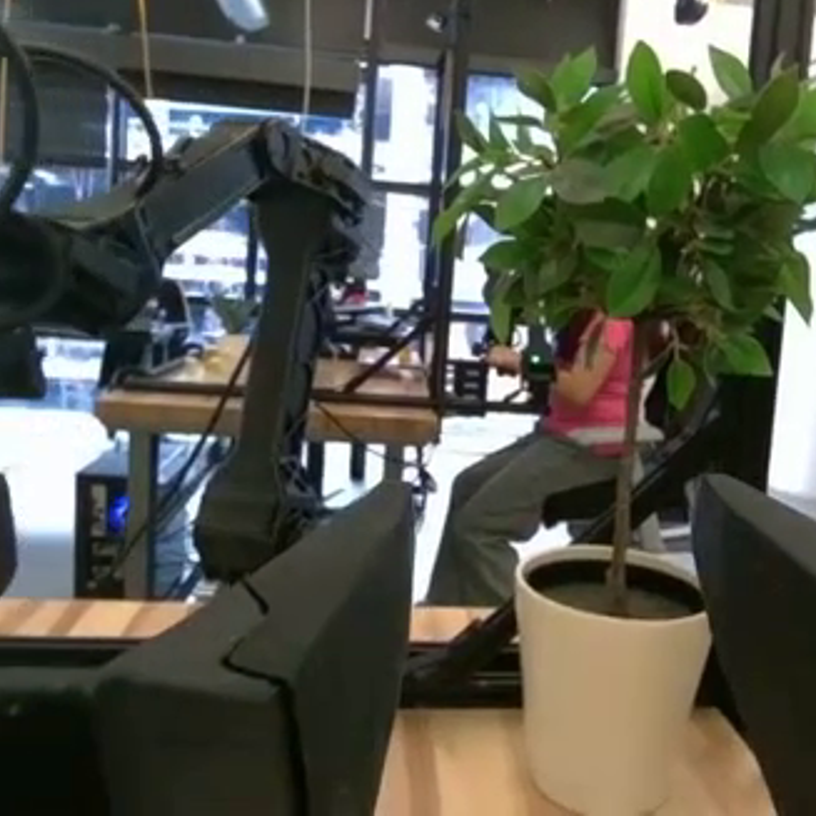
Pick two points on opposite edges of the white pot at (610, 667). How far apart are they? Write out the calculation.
Physical size ~ 11.2 cm
Opposite edges: (522, 681), (697, 681)
Size in pixels = 697 - 522 = 175 px
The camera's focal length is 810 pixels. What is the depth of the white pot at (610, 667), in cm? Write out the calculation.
Depth = focal length * physical size / size in pixels = 810 * 11.2 / 175 = 51.8 cm
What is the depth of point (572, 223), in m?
0.429
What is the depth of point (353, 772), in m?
0.076
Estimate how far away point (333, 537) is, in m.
0.086
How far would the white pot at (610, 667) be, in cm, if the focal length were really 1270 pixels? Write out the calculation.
Depth = focal length * physical size / size in pixels = 1270 * 11.2 / 175 = 81.3 cm
